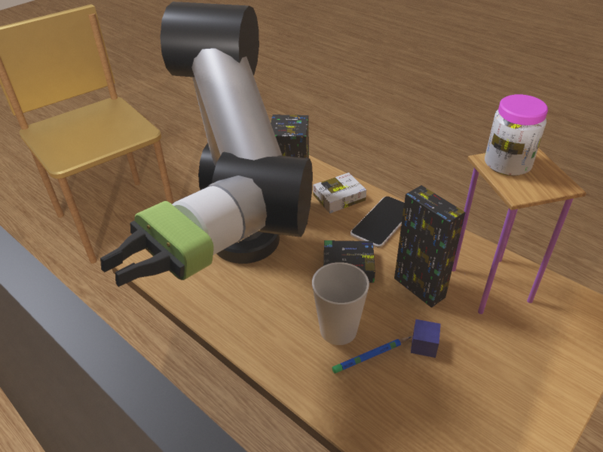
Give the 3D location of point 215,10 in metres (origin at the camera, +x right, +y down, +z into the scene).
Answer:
(-0.113, -0.282, 0.711)

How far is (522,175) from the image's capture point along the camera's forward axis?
2.610ft

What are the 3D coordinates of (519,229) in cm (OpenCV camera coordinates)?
(94.2, 1.5, 234.2)

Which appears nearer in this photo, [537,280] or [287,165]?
[287,165]

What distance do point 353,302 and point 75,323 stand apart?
0.576m

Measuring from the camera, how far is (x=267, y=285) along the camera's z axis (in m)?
0.969

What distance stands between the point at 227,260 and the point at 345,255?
220 mm

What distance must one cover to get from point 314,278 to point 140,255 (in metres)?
0.388

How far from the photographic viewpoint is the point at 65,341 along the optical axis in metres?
0.235

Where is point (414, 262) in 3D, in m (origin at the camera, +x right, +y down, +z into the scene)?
(0.189, 0.061, 0.904)

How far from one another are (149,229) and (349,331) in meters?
0.386

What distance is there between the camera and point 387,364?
840 mm

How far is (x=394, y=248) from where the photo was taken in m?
1.034

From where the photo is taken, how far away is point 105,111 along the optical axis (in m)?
2.255

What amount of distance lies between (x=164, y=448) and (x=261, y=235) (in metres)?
0.822

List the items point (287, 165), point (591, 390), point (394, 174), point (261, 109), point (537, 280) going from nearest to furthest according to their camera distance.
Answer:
point (287, 165) < point (261, 109) < point (591, 390) < point (537, 280) < point (394, 174)

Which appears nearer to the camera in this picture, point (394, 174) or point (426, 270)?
point (426, 270)

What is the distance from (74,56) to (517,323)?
6.426 ft

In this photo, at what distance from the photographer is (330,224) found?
1091 mm

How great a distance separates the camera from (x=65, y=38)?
6.858 ft

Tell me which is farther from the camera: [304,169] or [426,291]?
[426,291]

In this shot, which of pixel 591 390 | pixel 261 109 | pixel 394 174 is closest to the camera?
pixel 261 109

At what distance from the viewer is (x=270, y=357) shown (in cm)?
85.3
